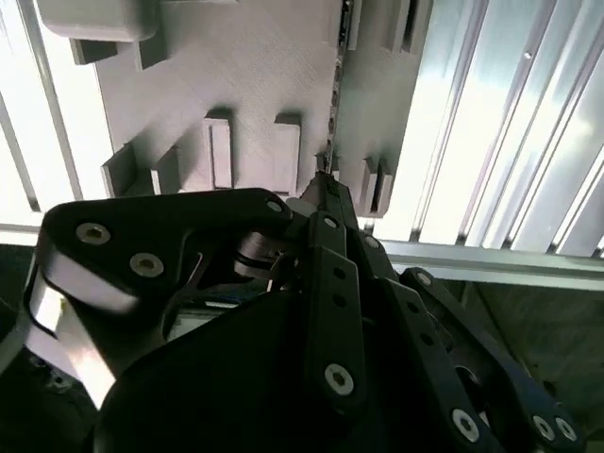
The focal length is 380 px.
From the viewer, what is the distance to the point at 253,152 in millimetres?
270

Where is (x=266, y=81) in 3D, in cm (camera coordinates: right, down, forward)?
(-2.2, -9.2, 24.3)

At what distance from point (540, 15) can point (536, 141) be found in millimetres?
82

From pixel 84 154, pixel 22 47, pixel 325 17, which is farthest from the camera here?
pixel 84 154

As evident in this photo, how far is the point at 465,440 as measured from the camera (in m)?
0.063

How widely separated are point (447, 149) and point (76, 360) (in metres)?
0.260

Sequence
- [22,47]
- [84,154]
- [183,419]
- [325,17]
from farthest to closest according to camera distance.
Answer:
[84,154]
[22,47]
[325,17]
[183,419]

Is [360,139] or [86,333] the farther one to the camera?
[360,139]

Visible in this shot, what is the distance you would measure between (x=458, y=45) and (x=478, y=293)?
118.3cm

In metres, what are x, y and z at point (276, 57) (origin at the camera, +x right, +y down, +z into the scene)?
(-0.016, -0.105, 0.235)

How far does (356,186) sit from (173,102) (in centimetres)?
14.2

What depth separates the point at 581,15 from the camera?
222 millimetres

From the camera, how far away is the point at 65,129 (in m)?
0.272

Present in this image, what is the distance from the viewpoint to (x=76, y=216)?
3.06 inches

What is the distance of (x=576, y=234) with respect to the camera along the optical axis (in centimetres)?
30.4

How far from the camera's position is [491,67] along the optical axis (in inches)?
9.43

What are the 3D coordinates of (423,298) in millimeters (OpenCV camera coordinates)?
(39, 24, 118)

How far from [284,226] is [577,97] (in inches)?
9.69

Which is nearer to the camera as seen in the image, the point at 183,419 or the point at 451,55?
the point at 183,419

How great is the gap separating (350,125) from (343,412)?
221 millimetres

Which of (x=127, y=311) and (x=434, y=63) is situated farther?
(x=434, y=63)

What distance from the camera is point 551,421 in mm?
84

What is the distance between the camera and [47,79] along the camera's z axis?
0.253m
